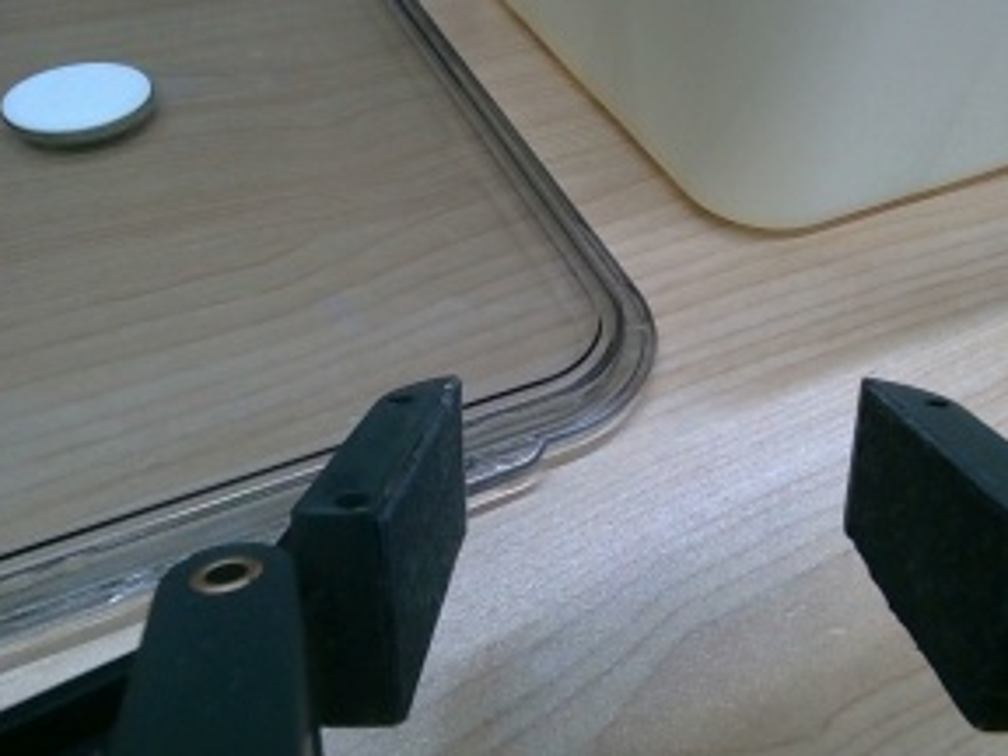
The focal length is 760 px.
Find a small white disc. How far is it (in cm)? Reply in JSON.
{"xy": [75, 103], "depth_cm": 19.7}
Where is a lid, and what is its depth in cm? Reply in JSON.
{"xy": [145, 306], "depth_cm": 16.1}
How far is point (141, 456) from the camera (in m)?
0.14
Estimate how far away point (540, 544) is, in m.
0.13
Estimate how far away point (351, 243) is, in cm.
17.8
